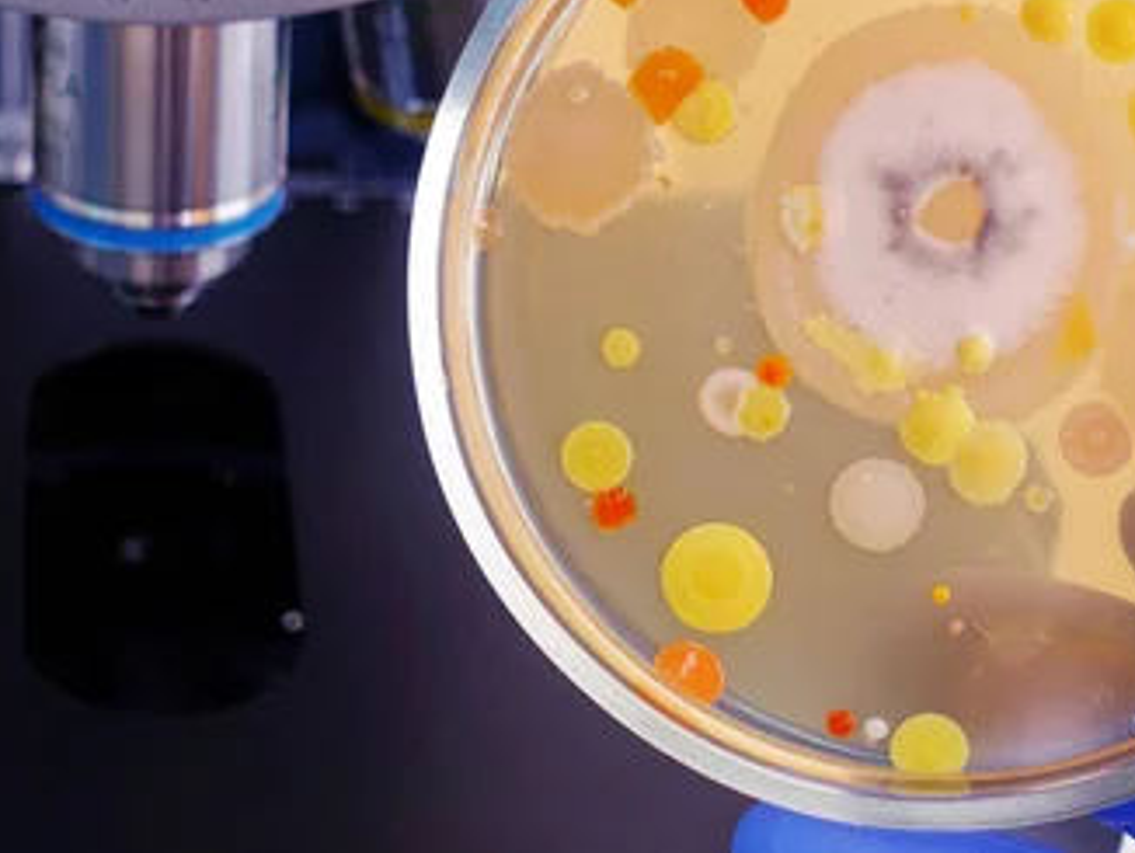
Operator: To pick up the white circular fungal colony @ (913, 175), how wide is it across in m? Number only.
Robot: 0.023
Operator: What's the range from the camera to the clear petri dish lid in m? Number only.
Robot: 0.270
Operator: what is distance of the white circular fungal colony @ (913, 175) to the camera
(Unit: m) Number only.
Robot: 0.268
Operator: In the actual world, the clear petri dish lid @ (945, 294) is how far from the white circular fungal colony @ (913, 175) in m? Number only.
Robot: 0.011
